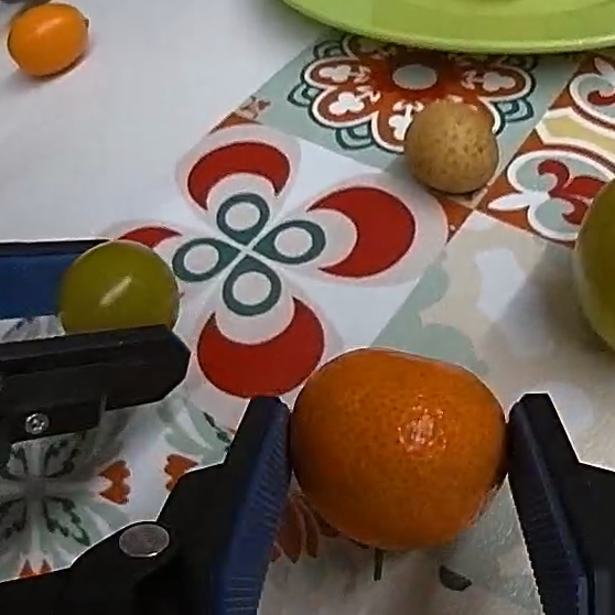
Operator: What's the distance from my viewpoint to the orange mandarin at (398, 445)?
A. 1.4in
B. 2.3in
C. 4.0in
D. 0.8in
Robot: C
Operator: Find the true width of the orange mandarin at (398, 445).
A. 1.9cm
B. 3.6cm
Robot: B
